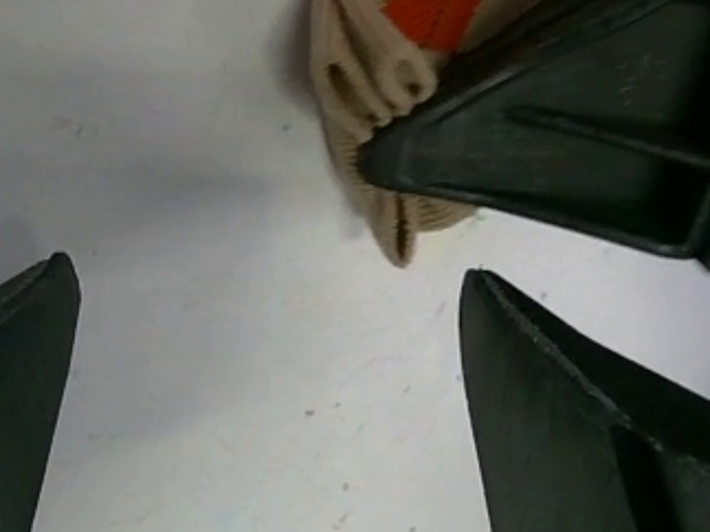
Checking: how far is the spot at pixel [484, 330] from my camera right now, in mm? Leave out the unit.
133
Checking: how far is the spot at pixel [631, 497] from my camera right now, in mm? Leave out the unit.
76
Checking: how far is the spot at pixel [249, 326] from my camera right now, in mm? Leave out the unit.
223
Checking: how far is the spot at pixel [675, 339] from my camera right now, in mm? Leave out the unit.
461
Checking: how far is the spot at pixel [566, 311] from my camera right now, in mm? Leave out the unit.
352
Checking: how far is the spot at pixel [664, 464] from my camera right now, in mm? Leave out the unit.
72
